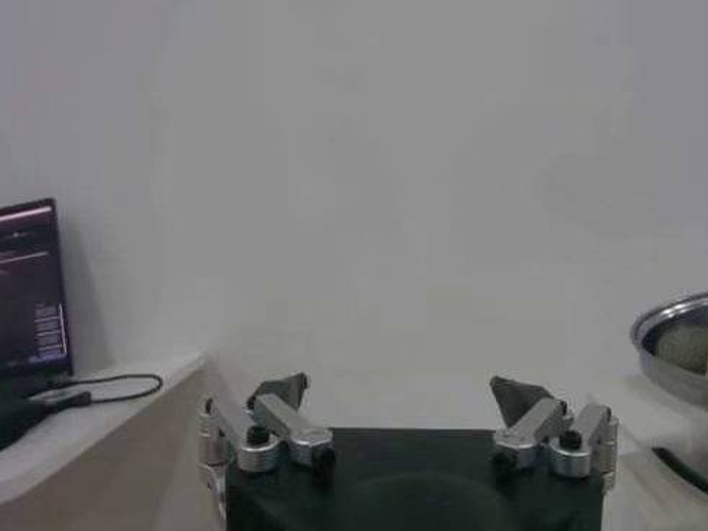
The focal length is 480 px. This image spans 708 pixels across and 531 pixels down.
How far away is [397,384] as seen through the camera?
0.652 m

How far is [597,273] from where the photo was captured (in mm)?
610

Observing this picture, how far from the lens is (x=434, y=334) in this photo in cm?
64.2

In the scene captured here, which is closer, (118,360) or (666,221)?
(666,221)

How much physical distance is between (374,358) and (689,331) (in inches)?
14.92

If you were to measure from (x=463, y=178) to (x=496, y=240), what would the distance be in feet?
0.306

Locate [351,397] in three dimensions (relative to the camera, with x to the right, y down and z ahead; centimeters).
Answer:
(-0.3, 18.3, 66.1)

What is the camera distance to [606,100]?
1.967 ft

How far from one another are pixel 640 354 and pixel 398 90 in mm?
454

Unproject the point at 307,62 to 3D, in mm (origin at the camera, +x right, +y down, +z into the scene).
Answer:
(-61, -271, 645)

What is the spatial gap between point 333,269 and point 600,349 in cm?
37.5

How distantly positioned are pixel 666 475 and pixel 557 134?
44.5 centimetres

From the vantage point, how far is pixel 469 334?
0.636m

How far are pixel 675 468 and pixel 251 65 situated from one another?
2.099ft

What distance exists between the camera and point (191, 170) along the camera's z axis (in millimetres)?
670

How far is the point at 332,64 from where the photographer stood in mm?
641

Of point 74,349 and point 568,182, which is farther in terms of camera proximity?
point 74,349

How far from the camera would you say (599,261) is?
1.998 ft

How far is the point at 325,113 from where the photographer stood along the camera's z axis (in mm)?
645

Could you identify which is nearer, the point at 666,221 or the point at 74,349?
the point at 666,221

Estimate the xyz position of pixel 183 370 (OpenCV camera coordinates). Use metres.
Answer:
(-0.212, 0.131, 0.605)
